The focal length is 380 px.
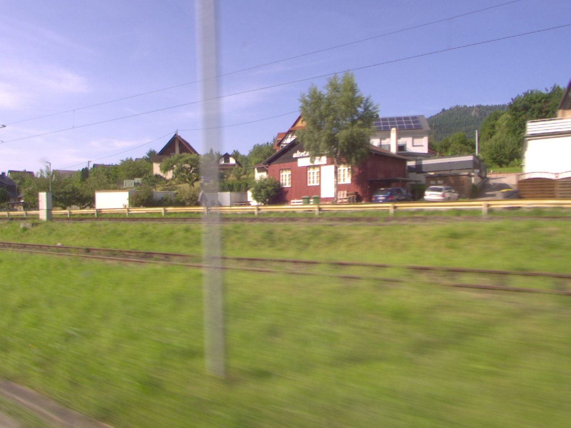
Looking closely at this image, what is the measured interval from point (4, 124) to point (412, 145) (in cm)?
4467

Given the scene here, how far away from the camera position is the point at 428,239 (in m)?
10.3

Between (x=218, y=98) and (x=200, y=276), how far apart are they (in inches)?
165

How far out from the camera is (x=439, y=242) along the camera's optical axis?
395 inches

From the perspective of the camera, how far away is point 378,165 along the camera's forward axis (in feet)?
120

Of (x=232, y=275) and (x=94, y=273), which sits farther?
(x=94, y=273)

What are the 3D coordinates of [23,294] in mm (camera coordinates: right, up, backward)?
(-3762, -1118, -5368)

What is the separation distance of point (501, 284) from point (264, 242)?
7.65 m

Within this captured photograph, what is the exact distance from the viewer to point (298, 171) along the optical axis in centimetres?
4051

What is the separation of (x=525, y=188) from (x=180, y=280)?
21.8 m

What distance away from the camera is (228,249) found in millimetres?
12556

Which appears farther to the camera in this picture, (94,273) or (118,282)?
(94,273)

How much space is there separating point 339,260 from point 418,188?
113 feet

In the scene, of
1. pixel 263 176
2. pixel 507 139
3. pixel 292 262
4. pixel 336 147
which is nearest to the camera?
pixel 292 262

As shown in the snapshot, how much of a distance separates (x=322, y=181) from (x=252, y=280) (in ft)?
108

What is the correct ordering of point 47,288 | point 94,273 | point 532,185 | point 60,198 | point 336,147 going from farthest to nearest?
1. point 60,198
2. point 336,147
3. point 532,185
4. point 94,273
5. point 47,288

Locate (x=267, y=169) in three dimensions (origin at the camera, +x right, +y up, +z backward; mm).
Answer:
(-2327, 5651, -50066)

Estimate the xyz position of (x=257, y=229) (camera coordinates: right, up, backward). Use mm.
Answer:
(-1000, -523, -13326)

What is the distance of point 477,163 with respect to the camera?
41.7 metres

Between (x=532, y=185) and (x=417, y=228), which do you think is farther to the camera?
(x=532, y=185)

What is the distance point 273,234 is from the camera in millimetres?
12817

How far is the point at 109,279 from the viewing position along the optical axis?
6.74m

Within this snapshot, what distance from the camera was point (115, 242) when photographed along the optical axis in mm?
14229
